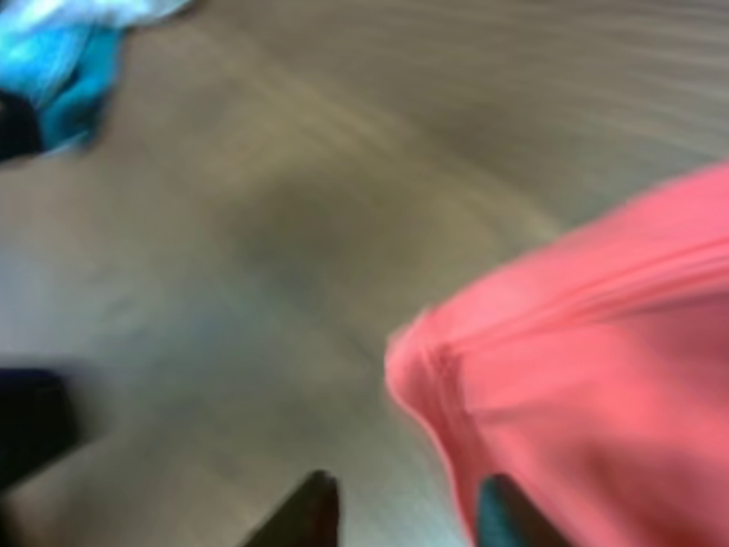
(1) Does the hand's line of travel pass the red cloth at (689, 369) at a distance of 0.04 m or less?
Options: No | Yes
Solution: No
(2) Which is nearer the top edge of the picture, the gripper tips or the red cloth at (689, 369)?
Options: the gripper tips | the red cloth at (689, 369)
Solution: the red cloth at (689, 369)
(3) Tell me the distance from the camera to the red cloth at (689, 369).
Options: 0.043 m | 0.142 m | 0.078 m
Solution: 0.142 m
